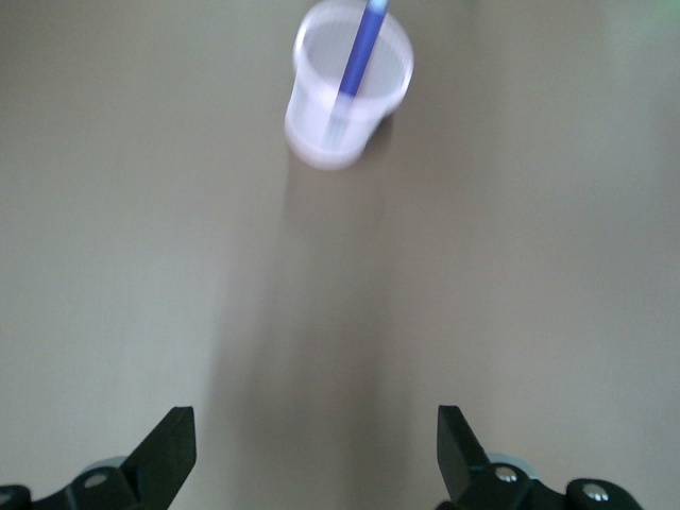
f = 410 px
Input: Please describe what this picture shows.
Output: A white cup holding a blue, pen-like object stands on a plain greyish surface, with two black gripper fingers visible at the bottom of the view.
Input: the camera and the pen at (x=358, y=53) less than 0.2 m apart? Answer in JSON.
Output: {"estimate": false}
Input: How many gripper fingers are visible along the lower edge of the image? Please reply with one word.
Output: Two
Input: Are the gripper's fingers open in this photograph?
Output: Yes, they are apart.
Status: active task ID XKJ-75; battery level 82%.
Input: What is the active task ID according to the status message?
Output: The active task ID is XKJ-75.
